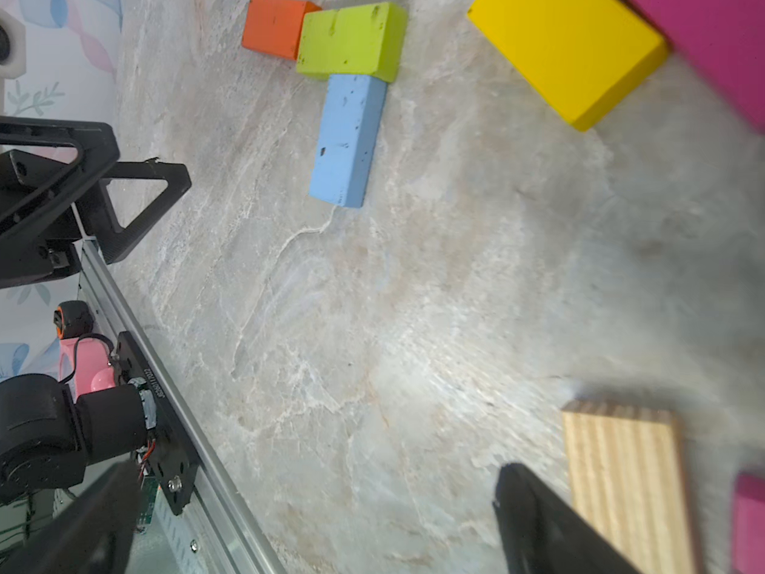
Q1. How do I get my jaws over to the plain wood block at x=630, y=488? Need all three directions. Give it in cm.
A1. 9.4 cm right, 2.9 cm down, 2.0 cm forward

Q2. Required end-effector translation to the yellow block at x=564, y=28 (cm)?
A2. 7.9 cm right, 9.0 cm up, 9.1 cm forward

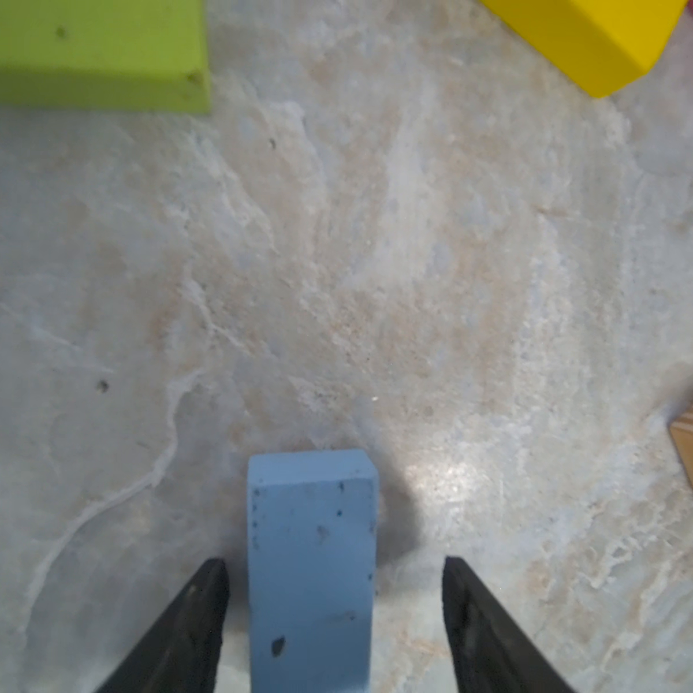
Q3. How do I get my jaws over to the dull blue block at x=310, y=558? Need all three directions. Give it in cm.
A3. 0.6 cm left, 1.3 cm up, 0.6 cm back

